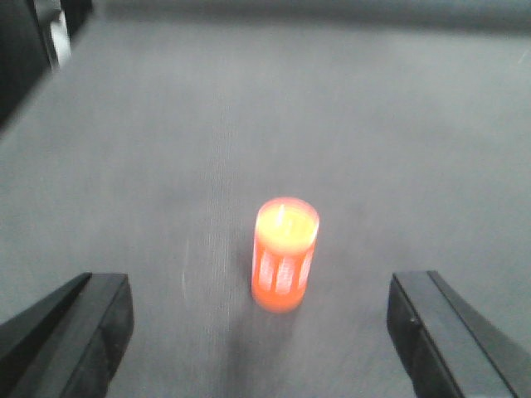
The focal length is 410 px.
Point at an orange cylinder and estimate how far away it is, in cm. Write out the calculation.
Pixel: (283, 254)
Edges: (253, 249), (312, 259)
Size in pixels = √((312 - 253)² + (259 - 249)²) = 60 px
Real size ≈ 4.2 cm
Depth = focal length × real size / size in pixels = 410 × 4.2 / 60 = 28.7 cm
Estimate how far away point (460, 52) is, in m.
0.723
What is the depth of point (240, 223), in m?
0.388
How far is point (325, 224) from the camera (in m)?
0.397
